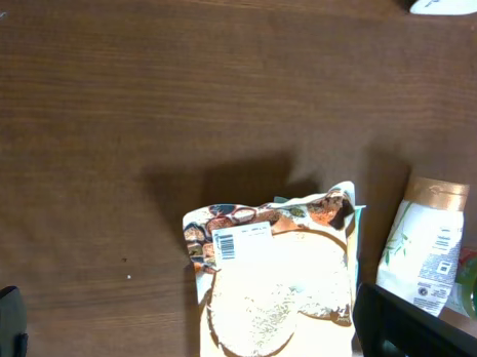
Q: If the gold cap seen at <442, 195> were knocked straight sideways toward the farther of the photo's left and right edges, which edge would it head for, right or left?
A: left
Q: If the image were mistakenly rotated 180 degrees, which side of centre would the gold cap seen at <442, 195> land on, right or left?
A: left
